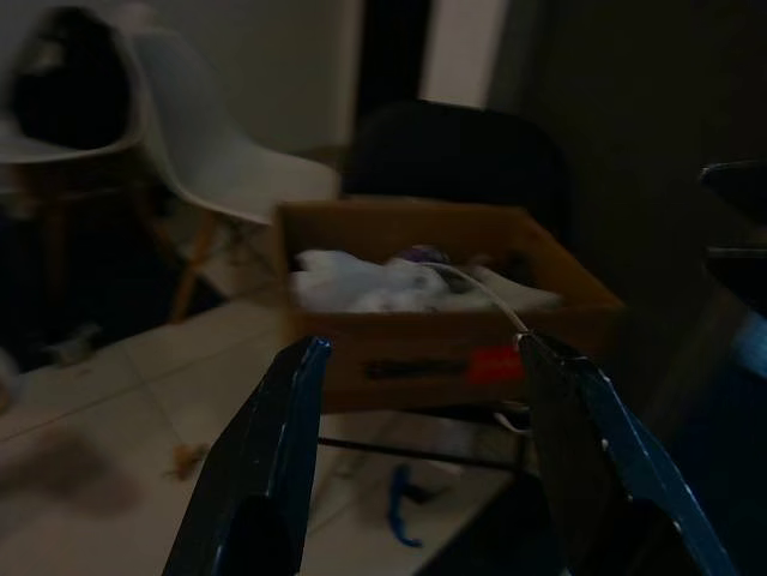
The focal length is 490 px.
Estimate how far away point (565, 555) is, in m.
0.078
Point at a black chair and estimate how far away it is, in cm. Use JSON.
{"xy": [450, 150], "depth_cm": 90.3}
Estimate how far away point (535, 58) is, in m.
0.902
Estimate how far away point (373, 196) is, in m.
0.916
